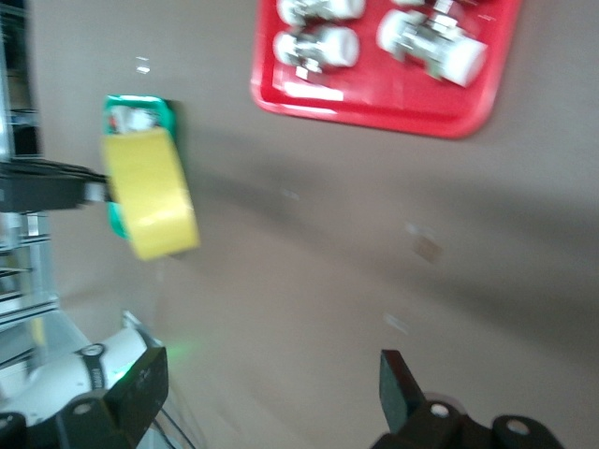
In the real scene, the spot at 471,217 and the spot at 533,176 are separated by 7.3cm, point to point.
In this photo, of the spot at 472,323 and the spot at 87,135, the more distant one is the spot at 87,135.
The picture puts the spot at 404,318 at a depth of 47.5cm.
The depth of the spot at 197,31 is 65.1cm.
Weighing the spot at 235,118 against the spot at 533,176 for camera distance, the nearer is the spot at 533,176.
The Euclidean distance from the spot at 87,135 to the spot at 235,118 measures 62.6cm.
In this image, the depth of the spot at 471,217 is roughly 40.4cm.
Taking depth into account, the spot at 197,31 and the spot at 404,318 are 60.2cm apart.
